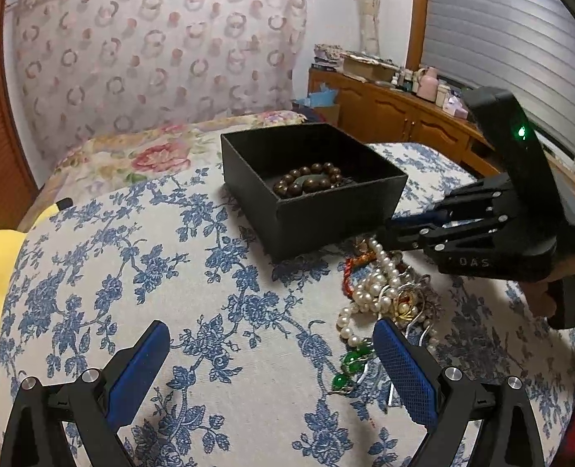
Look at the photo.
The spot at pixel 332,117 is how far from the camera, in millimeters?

approximately 1783 millimeters

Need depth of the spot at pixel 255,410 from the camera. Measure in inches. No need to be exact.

approximately 4 inches

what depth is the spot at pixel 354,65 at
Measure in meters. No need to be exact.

approximately 1.52 meters

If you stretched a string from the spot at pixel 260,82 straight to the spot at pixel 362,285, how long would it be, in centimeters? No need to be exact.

approximately 210 centimeters

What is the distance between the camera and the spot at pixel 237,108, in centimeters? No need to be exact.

approximately 190 centimeters

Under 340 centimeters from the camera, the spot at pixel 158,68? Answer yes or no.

yes

